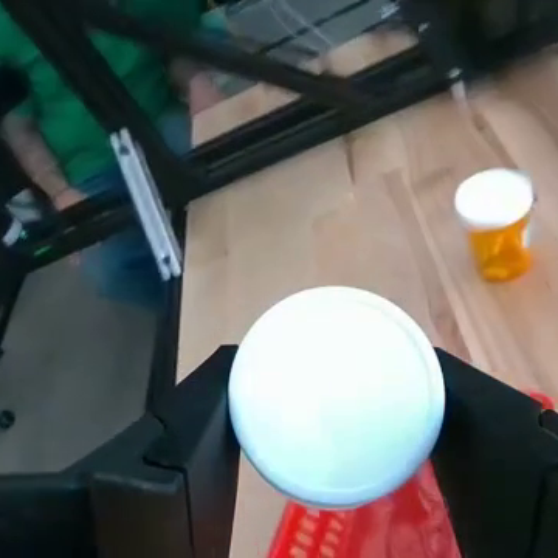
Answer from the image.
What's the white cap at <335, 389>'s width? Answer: 3.5cm
